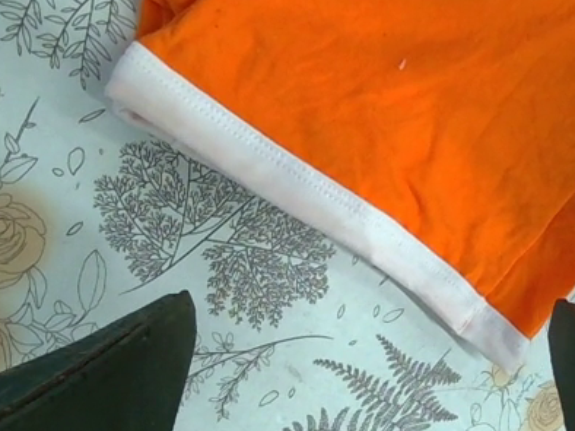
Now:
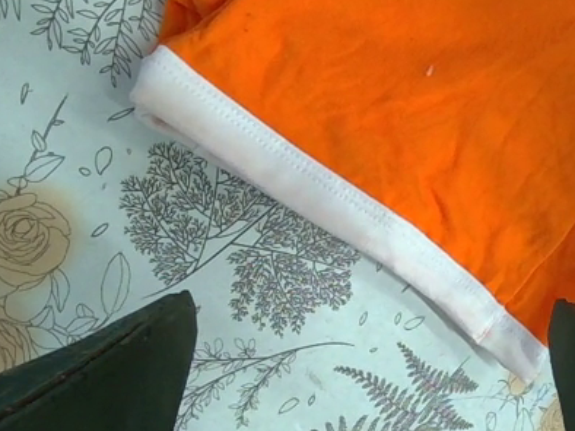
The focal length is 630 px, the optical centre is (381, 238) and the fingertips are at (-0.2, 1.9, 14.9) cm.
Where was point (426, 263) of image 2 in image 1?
[404, 254]
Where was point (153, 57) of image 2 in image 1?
[128, 53]
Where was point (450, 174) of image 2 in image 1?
[426, 166]
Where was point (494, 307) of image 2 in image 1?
[474, 299]
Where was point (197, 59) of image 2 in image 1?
[170, 54]
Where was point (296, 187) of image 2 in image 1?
[272, 179]
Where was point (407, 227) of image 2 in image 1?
[384, 218]
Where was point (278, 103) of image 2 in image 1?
[251, 96]
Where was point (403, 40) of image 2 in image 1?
[376, 35]
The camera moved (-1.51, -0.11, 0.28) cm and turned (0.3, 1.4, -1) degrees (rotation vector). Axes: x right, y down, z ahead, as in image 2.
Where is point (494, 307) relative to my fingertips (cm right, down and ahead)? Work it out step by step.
Match in image 1: (474, 299)
Lens distortion: small
With the camera's turn undone = (474, 299) rotated by (-0.3, -1.4, 1) degrees = (457, 304)
Parallax in x = 457 − 494 = -37 px
Pixels from centre = 457 − 381 = 76 px
Depth = (focal length × move right − pixels from centre × move ahead) / parallax = (630 × (-1.51) − 76 × 0.28) / (-37) = (-951.3 − 21.28) / (-37) = -972.58 / (-37) = 26.3 cm
Right of the camera = (x − centre x) × depth / focal length = (494 − 381) × 26.3 / 630 = 4.7 cm
Down from the camera = (y − centre y) × depth / focal length = (307 − 238) × 26.3 / 630 = 2.9 cm
From the fingertips = (right, down, depth) − fingertips = (4.7, 2.9, 26.3) − (-0.2, 1.9, 14.9) = (4.9, 1.0, 11.4) cm
Between the fingers? no
